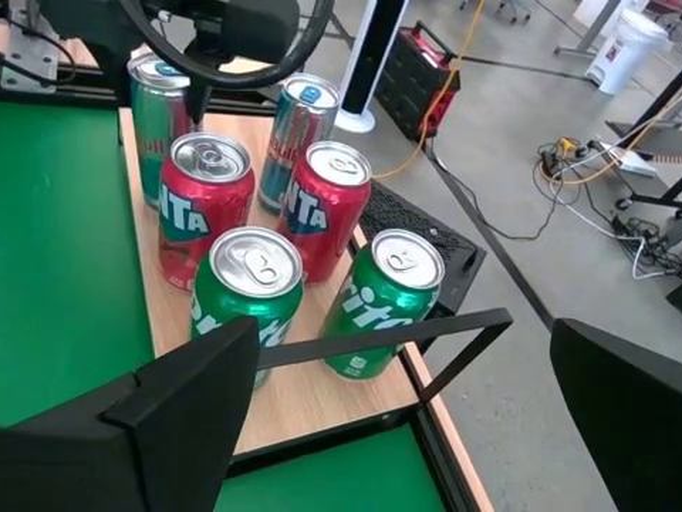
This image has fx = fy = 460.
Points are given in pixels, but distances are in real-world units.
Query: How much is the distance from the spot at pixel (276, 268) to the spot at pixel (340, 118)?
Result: 2.23 meters
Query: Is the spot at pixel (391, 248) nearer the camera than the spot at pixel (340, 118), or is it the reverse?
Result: the spot at pixel (391, 248)
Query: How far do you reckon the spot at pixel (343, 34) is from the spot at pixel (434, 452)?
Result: 3.28 meters
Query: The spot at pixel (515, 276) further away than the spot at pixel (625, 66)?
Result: no
